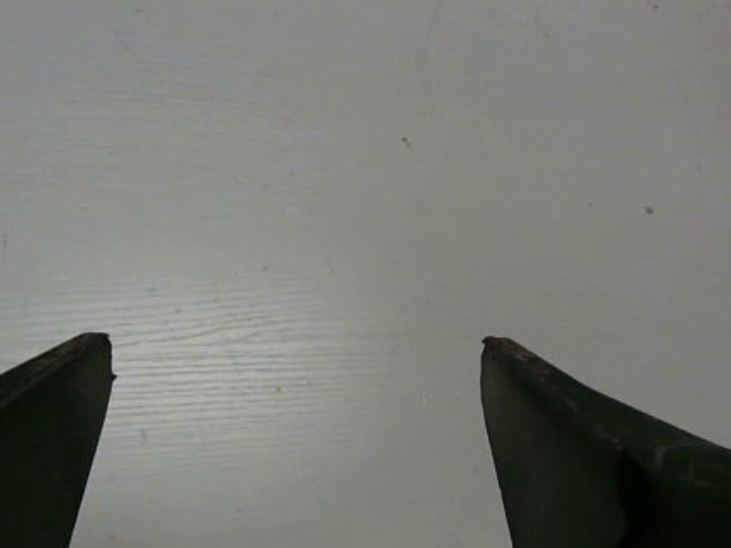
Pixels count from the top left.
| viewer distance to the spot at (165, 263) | 0.38 metres |
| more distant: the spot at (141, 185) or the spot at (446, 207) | the spot at (446, 207) |
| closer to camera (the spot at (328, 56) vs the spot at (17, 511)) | the spot at (17, 511) |
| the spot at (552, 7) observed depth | 0.56 metres |
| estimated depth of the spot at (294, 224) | 0.42 metres |
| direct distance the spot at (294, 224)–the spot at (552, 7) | 0.31 metres |
